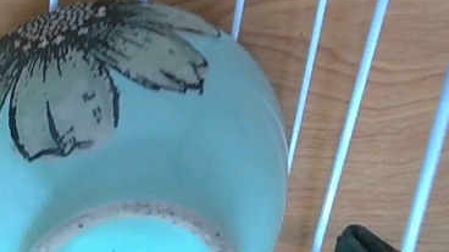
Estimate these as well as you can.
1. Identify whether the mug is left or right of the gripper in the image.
Left
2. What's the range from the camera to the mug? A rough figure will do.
Approx. 107 millimeters
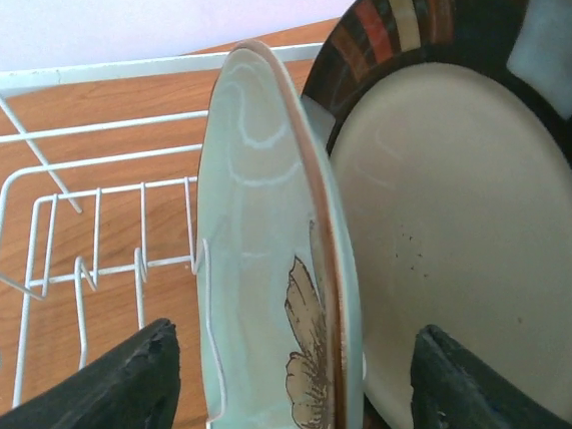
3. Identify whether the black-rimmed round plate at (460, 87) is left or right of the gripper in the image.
Right
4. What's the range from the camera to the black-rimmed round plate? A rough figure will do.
Approx. 132 millimeters
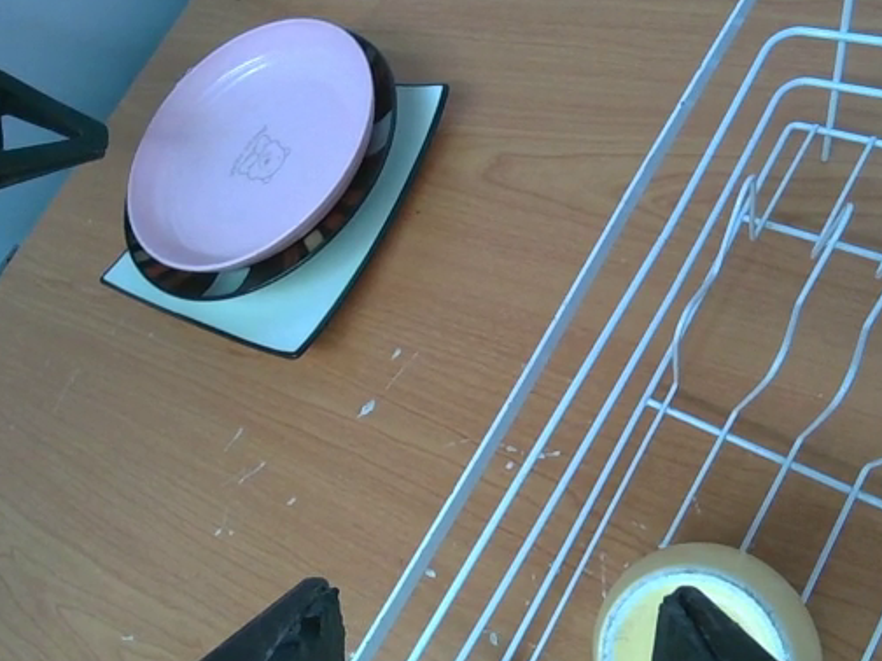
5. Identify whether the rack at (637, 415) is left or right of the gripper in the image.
Right
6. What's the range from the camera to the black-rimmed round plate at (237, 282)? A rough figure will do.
Approx. 436 millimeters
